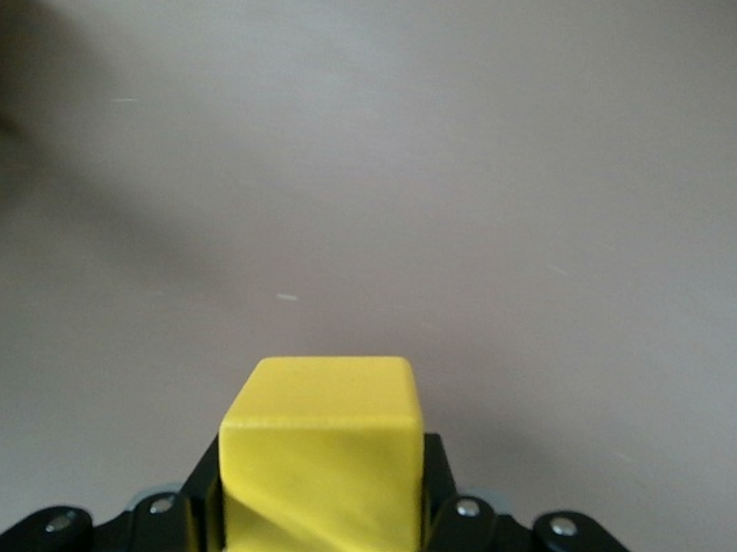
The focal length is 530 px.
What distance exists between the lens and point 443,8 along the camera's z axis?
1.147ft

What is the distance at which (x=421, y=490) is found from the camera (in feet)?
0.428

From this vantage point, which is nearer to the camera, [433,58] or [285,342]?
[433,58]

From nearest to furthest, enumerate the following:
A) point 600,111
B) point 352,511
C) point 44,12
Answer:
point 352,511
point 600,111
point 44,12

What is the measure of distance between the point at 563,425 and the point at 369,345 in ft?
0.487

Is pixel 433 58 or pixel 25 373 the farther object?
pixel 25 373

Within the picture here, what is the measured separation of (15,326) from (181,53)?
0.812 ft

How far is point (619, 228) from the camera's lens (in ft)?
1.157

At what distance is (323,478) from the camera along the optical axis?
124 millimetres

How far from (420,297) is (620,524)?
0.714 feet

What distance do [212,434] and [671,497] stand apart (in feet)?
1.102

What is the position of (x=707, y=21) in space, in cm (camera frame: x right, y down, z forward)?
(21.8, -16.4, 33.3)

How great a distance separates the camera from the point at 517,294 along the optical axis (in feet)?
1.197

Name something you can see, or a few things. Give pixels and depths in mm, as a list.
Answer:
- yellow block (323, 479): 124 mm

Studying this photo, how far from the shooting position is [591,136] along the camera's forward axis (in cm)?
34.8

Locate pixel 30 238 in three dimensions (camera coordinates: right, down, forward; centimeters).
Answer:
(-25.9, -2.9, 39.8)

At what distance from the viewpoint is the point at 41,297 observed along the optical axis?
403 millimetres

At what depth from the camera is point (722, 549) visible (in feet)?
1.211
